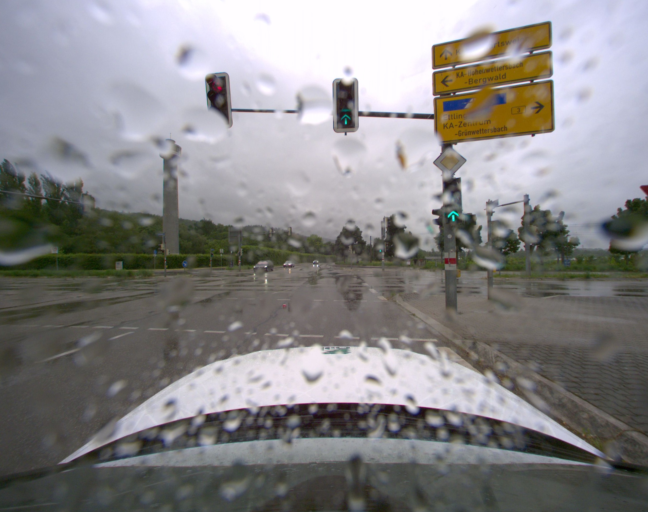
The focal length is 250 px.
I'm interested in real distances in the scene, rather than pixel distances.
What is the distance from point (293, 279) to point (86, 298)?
35.5 ft

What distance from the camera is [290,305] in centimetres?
795

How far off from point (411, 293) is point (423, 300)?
4.13ft

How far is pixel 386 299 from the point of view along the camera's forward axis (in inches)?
347

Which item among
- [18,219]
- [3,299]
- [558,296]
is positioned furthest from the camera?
[18,219]

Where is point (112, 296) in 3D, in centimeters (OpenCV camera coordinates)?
(-933, 176, 1099)

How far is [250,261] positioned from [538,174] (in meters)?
46.9

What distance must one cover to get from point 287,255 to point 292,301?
65.1m

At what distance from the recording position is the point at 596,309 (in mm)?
6652

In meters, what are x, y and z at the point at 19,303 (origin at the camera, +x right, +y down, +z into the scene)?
(-11.91, 1.83, 9.78)

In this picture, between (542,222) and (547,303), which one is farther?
(542,222)

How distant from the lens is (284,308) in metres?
7.82

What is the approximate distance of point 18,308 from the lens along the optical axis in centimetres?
883

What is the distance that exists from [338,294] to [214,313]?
4.96 meters

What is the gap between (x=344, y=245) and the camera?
52.9m

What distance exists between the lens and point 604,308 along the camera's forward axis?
687 cm

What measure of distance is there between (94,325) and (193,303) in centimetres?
290

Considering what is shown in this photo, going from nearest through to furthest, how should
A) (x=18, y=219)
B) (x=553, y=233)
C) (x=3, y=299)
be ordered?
(x=3, y=299), (x=553, y=233), (x=18, y=219)

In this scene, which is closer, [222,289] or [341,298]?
[341,298]

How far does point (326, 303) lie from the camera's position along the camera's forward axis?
8.19 meters

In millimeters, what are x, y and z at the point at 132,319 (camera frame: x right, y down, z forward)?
(-4943, 1610, 6427)

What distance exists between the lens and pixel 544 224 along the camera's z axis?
107 ft
